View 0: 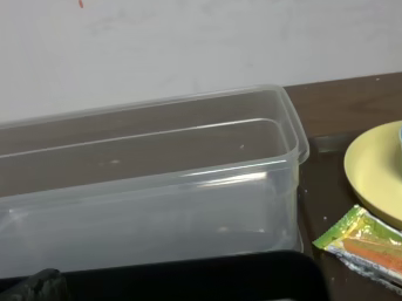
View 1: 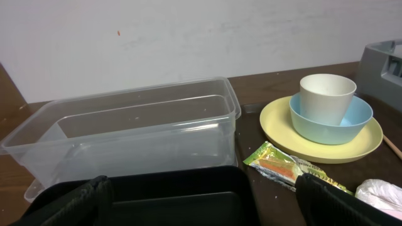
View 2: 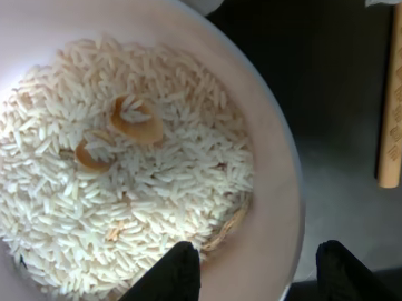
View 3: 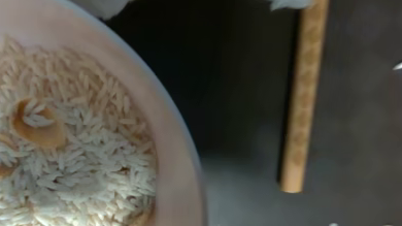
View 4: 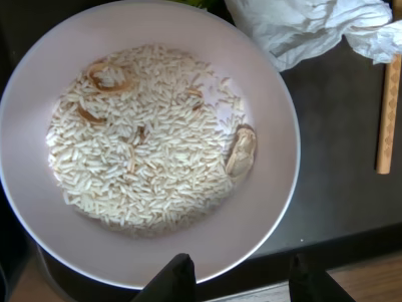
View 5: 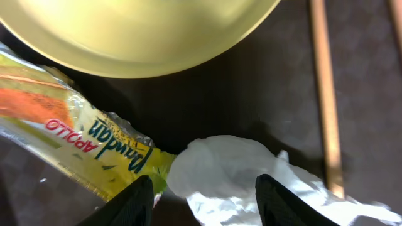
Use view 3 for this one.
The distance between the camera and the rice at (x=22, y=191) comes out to 102 mm.
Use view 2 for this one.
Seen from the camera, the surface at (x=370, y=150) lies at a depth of 126 mm.
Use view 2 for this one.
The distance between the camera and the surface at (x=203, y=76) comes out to 116 mm.
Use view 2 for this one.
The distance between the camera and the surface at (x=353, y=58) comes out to 118 mm.
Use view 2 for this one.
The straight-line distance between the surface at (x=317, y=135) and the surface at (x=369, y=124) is 19 mm.
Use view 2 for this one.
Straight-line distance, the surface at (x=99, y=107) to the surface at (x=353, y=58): 87 mm.
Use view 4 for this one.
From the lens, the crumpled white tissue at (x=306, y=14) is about 149 mm away.
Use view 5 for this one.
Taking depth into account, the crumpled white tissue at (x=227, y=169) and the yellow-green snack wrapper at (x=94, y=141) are 80 mm apart.
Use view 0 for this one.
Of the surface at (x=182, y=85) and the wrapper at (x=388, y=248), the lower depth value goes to the wrapper at (x=388, y=248).
